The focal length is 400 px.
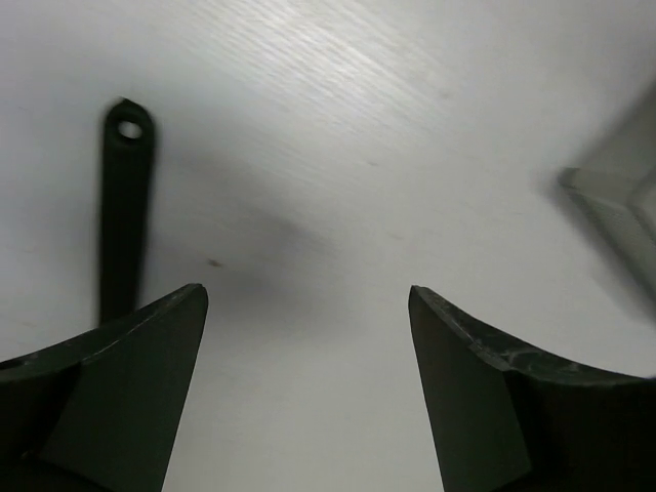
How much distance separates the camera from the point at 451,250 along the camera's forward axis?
24.5 cm

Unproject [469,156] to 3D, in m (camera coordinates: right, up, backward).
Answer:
(0.083, 0.052, -0.223)

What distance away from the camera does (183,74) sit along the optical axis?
182mm

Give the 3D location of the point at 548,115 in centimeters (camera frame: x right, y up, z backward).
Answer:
(12.8, 7.5, -22.3)

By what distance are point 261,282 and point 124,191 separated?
0.09m

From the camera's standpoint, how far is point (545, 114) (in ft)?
0.73

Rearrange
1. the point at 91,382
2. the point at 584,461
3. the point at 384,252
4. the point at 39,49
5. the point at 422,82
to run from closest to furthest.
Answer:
1. the point at 584,461
2. the point at 91,382
3. the point at 39,49
4. the point at 422,82
5. the point at 384,252

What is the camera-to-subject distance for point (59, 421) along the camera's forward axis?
6.8 centimetres

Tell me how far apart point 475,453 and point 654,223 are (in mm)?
180

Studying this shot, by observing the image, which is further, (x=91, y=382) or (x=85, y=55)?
(x=85, y=55)

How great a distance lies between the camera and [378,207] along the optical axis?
225 mm

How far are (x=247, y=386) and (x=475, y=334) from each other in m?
0.19

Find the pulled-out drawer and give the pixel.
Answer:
(615, 205)

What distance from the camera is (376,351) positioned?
0.26 meters

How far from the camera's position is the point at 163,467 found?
0.370ft

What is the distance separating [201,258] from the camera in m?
0.22

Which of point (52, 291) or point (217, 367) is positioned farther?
point (217, 367)

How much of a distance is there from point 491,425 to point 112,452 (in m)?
0.08
